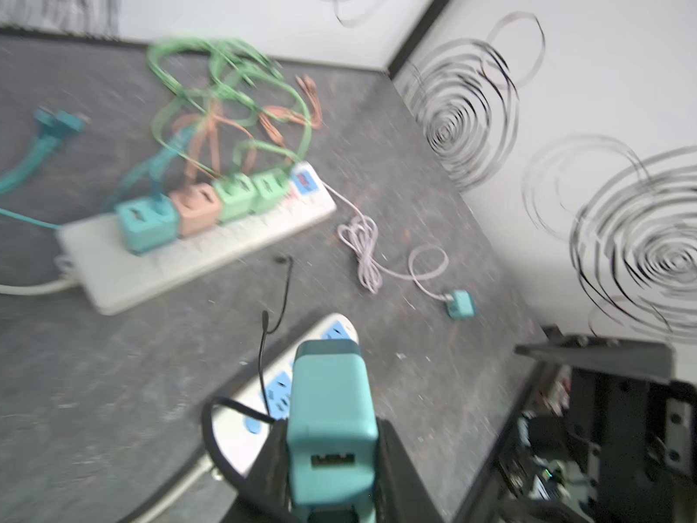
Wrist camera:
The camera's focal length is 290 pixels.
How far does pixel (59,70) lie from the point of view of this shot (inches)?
12.5
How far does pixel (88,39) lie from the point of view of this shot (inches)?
14.4
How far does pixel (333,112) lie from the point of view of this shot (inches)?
22.4
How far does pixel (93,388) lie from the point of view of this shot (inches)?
9.3
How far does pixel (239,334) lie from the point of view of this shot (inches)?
12.5
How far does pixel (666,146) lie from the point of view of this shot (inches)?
20.7
